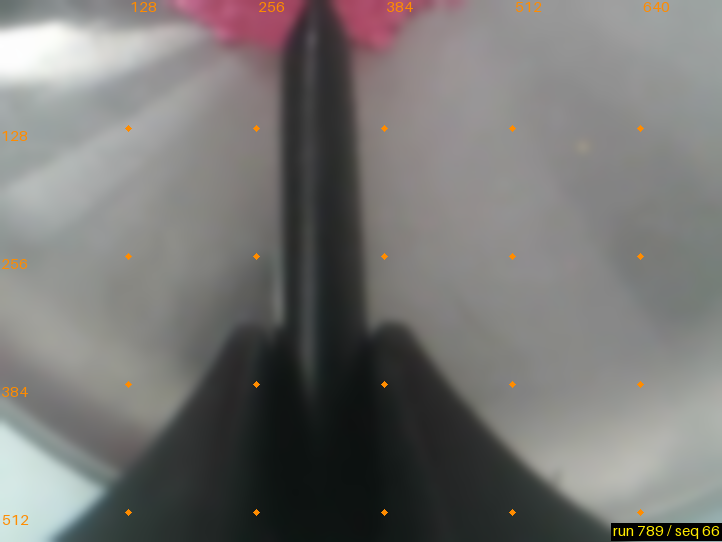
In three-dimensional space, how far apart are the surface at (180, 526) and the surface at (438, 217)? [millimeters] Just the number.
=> 95
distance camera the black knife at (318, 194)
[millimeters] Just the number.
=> 123
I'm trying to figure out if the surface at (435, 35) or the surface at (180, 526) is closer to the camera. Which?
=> surface at (180, 526)
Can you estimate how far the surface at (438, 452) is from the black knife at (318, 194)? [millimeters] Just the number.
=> 53
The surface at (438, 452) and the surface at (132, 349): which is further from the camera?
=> surface at (132, 349)
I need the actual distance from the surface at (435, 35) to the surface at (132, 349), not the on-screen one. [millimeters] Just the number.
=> 85
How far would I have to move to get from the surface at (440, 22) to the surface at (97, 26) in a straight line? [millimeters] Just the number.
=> 68
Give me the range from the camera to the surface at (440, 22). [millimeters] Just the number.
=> 157
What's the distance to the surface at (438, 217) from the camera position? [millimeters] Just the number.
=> 155
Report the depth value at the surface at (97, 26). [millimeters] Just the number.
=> 146
